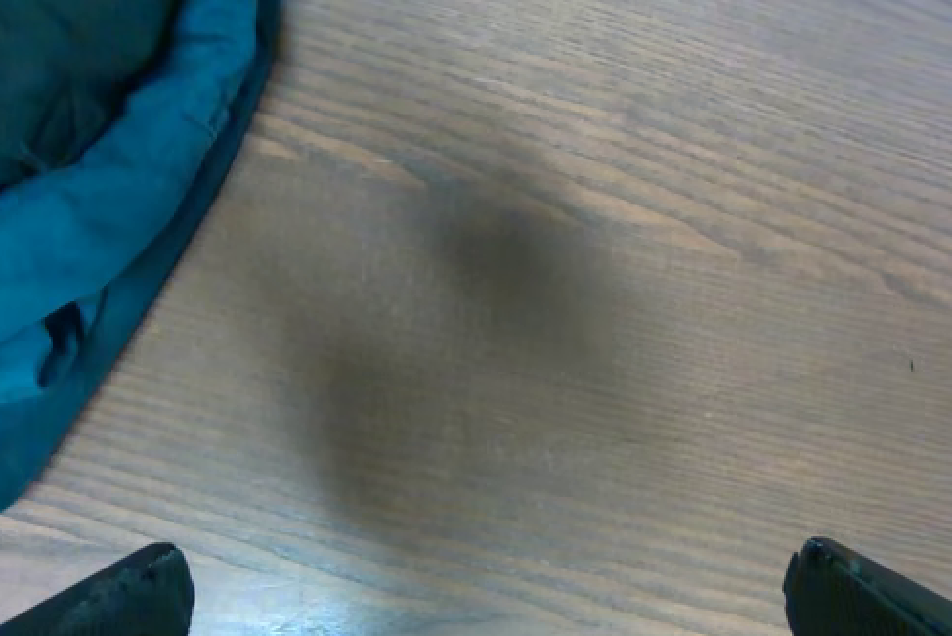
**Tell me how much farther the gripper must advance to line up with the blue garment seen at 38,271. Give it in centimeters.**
12.7cm

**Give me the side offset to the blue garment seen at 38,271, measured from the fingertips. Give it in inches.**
5.9in to the left

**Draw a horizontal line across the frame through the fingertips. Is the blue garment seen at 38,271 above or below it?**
above

